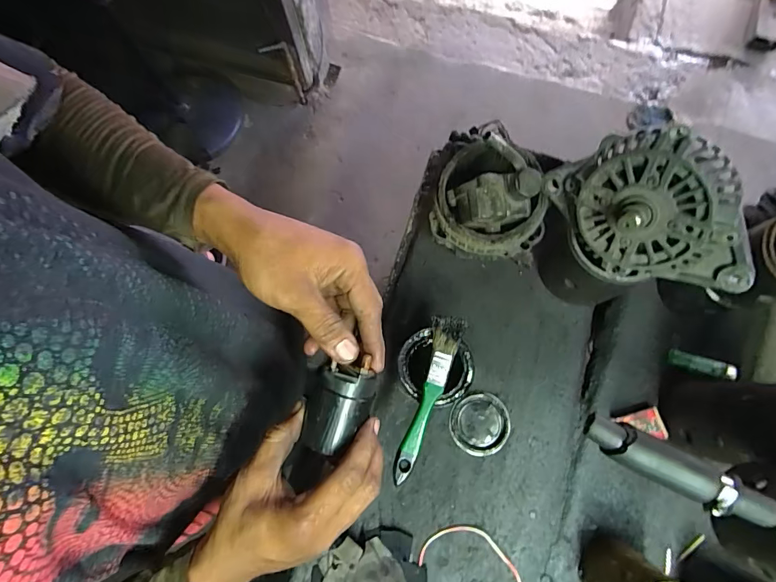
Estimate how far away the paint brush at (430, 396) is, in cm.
43.1
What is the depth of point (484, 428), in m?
0.528
